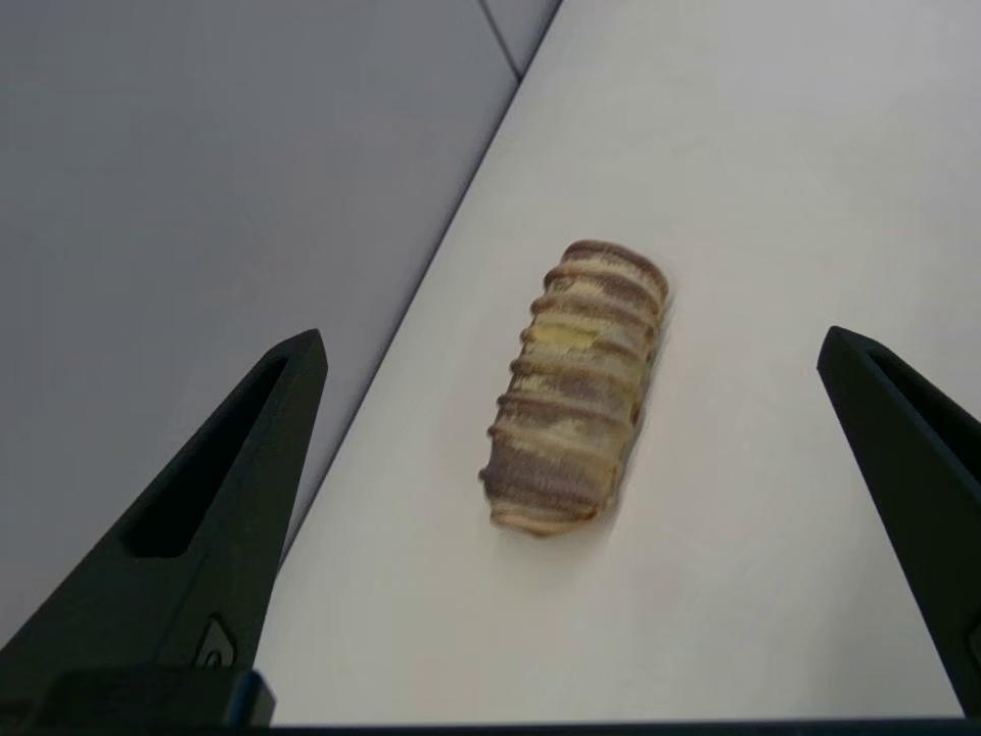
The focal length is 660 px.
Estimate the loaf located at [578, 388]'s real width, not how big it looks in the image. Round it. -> 3 inches
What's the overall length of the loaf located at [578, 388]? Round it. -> 6 inches
